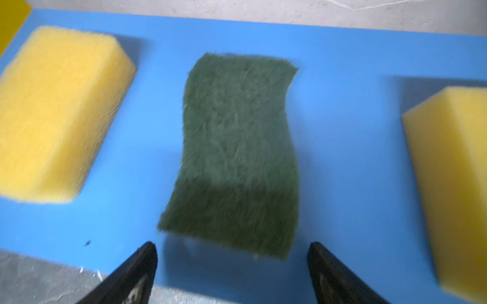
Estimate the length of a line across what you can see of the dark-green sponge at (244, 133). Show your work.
Actual span ~ 11.0 cm
Opposite edges: (223, 244), (260, 57)
Apparent span = sqrt((260 - 223)**2 + (244 - 57)**2) = 191 px
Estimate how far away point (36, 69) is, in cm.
11.8
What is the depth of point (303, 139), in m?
0.120
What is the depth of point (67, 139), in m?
0.104
